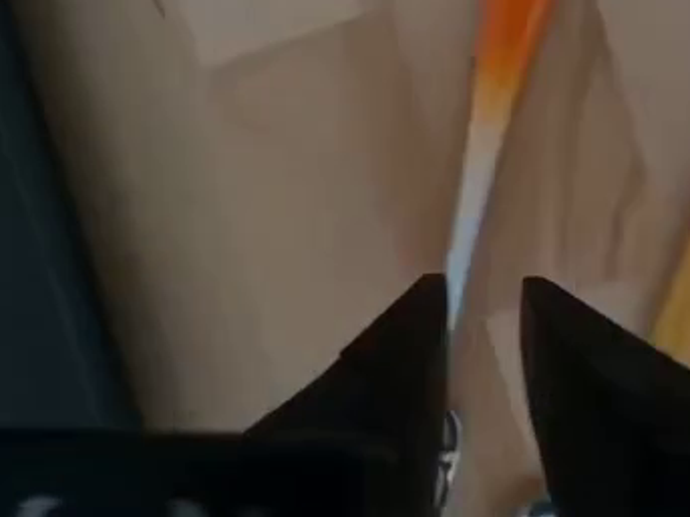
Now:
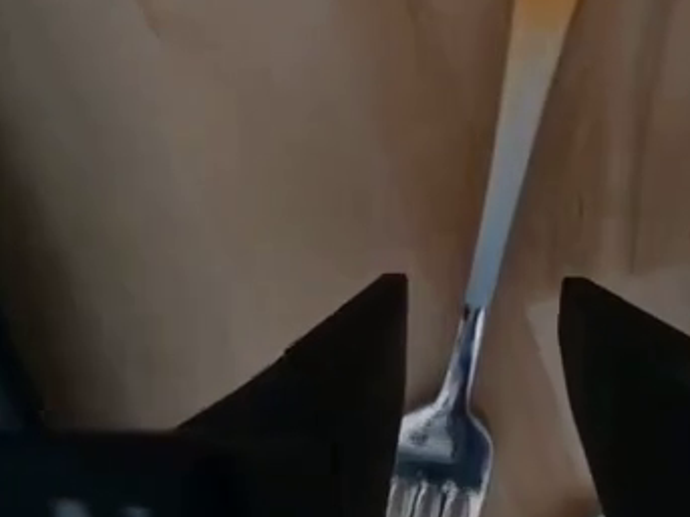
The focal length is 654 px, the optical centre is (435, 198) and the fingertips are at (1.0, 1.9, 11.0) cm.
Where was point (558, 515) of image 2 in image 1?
[513, 491]
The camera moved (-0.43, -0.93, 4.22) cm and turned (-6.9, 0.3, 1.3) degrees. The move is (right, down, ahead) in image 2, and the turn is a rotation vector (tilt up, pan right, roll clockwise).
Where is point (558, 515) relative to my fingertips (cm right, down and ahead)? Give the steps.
Same point in image 1: (513, 491)
Lens distortion: small
Corrected for the turn = (513, 491) rotated by (6.9, -0.3, -1.3) degrees = (512, 399)
Parallax in y = 399 - 515 = -116 px
Pixels from centre = 399 - 198 = 201 px
Depth = (focal length * move down - pixels from centre * move ahead) / parallax = (654 * (-0.93) - 201 * 4.22) / (-116) = (-608.22 - 848.22) / (-116) = -1456.44 / (-116) = 12.6 cm
Right of the camera = (x - centre x) * depth / focal length = (558 - 435) * 12.6 / 654 = 2.4 cm
Down from the camera = (y - centre y) * depth / focal length = (515 - 198) * 12.6 / 654 = 6.1 cm
Offset = (right, down, depth) - fingertips = (2.4, 6.1, 12.6) - (1.0, 1.9, 11.0) = (1.4, 4.2, 1.6) cm
Would the fingertips close on that exact spot? no
